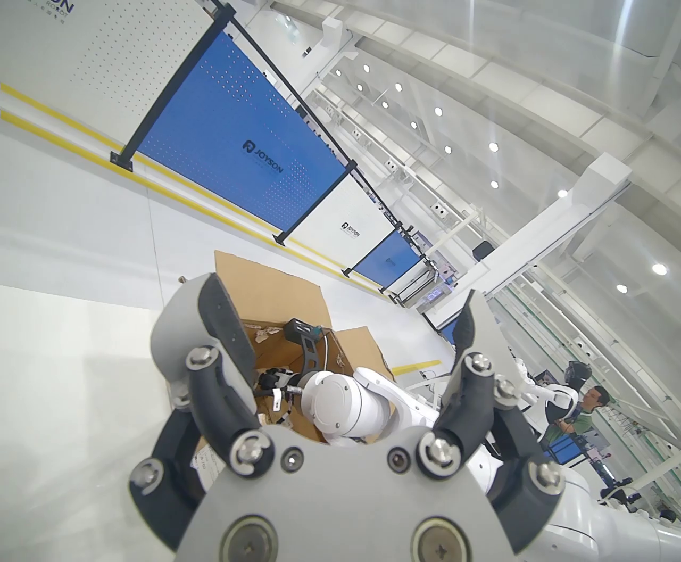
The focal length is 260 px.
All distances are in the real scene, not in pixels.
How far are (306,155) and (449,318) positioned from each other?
5.781 meters

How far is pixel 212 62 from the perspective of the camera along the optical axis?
1465 mm

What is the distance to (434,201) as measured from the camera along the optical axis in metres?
8.276

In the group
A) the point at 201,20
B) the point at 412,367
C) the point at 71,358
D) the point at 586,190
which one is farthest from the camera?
the point at 586,190

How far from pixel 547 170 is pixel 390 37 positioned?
22.439ft

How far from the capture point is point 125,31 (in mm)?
1174

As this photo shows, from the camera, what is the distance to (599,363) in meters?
6.813

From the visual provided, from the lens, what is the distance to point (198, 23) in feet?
4.256

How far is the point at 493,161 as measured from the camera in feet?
25.172

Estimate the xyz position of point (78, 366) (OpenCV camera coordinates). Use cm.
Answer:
(-37.1, 11.8, 32.5)

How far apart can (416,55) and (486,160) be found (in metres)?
4.181

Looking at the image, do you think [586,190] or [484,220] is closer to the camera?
[586,190]

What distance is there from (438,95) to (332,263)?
8018mm

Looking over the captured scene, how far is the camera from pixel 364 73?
9.066 metres

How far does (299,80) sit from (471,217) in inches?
288.63

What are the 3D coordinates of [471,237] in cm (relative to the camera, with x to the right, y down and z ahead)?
(386.1, -134.9, 786.2)

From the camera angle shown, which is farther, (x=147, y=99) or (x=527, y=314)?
(x=527, y=314)

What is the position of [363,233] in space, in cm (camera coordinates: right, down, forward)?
(21.8, -64.4, 347.6)

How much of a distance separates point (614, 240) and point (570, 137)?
120.40 inches

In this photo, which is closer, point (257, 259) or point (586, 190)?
point (257, 259)

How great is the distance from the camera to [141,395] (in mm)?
366

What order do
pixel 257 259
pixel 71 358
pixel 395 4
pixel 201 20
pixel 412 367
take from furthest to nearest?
pixel 395 4, pixel 412 367, pixel 257 259, pixel 201 20, pixel 71 358

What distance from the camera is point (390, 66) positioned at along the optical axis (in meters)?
8.708
